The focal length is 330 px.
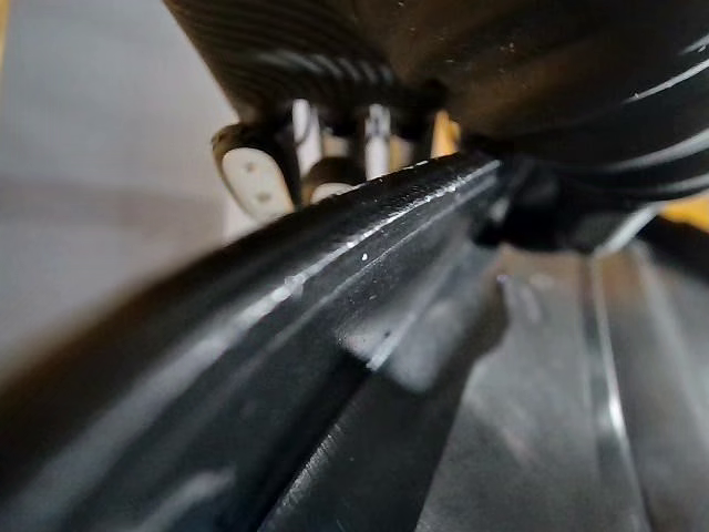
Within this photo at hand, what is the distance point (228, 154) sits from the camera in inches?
3.92

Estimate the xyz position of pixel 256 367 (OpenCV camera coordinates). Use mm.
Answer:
(-13, 12, 42)

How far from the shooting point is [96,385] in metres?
0.03

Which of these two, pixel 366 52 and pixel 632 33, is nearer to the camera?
pixel 632 33

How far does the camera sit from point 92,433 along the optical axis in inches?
1.27

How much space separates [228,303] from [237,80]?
2.11 inches

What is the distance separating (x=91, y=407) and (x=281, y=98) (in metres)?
0.06

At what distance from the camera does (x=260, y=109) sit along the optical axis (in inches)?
2.81

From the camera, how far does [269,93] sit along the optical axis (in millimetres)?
68

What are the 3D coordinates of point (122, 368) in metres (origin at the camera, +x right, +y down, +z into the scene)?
(-0.024, 0.009, 0.033)

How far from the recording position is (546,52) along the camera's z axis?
1.63 inches

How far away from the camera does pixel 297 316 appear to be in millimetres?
43

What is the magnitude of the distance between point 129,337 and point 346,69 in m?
0.05

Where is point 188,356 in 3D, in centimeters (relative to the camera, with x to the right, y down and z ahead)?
(-1.8, 0.8, 3.5)

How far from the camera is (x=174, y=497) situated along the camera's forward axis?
0.04 meters

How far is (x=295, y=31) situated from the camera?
0.180 feet

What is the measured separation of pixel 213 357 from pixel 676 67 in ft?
0.19

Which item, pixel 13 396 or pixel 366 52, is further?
pixel 366 52
